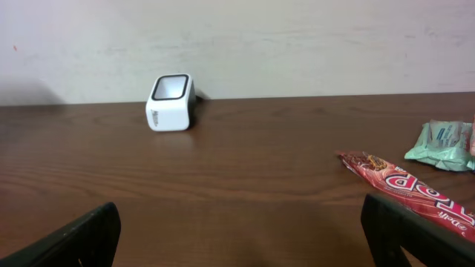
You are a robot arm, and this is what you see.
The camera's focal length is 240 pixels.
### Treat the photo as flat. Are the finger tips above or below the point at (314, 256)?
above

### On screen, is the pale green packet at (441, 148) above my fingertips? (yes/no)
yes

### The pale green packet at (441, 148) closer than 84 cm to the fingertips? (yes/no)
yes

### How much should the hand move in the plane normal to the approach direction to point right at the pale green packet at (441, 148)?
right: 28.6 cm, down: 8.8 cm

